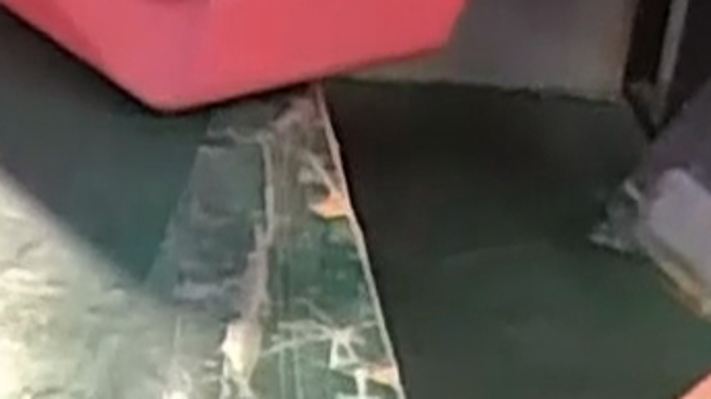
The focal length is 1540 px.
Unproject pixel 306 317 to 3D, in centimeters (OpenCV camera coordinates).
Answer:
(-1.6, 3.9, 51.5)

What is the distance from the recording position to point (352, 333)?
51.0 cm

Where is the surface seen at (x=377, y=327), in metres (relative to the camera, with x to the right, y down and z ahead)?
(0.007, 0.043, 0.517)

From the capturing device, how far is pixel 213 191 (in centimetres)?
58.3

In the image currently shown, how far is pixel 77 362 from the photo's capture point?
47.5 cm

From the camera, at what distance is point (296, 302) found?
1.717 feet

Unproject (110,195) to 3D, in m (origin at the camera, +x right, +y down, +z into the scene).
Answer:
(-0.093, -0.001, 0.578)

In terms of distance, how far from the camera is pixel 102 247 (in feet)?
1.802

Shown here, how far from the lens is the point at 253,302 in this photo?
51.7 cm

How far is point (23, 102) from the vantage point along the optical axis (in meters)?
0.628

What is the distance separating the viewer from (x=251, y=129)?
653 mm

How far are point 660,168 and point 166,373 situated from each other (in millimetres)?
1842

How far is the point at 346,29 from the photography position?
0.680 m
